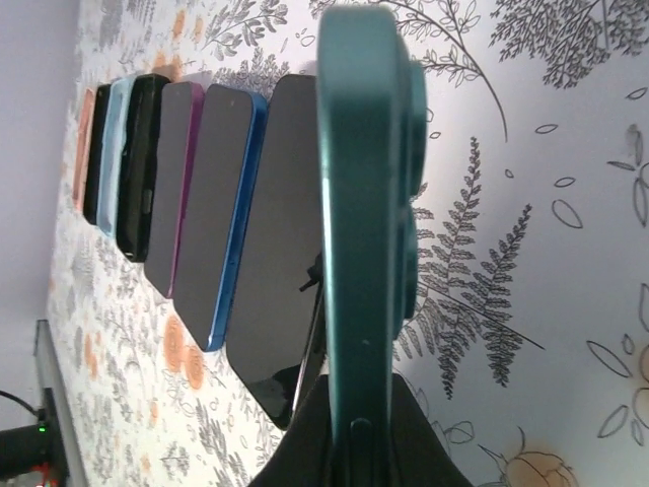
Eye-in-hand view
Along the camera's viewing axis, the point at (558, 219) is 106mm out.
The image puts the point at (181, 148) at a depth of 298mm.
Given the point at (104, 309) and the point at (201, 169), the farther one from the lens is the point at (104, 309).
